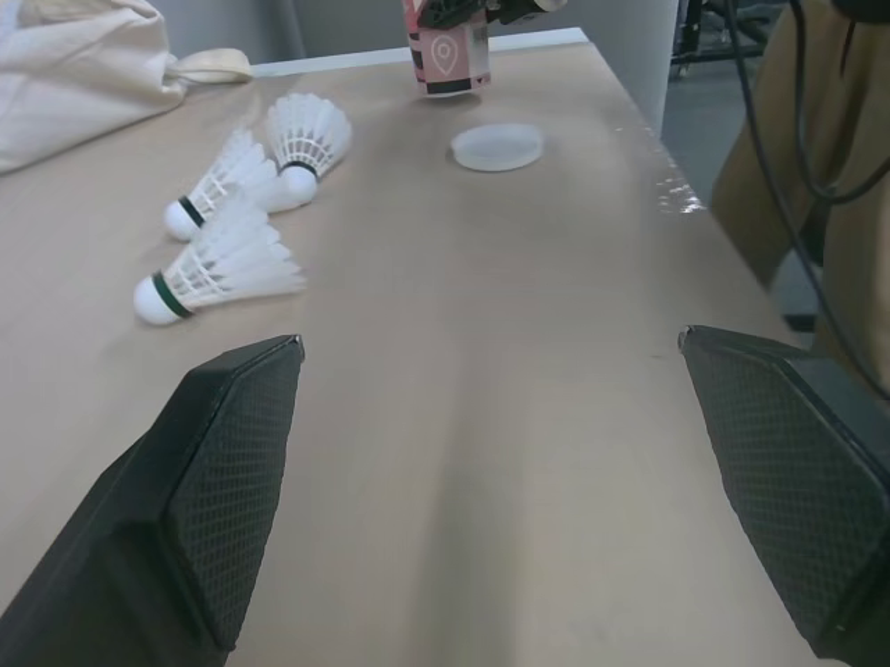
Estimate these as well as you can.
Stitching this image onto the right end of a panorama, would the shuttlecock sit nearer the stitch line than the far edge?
yes
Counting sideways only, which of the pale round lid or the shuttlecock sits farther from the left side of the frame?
the pale round lid
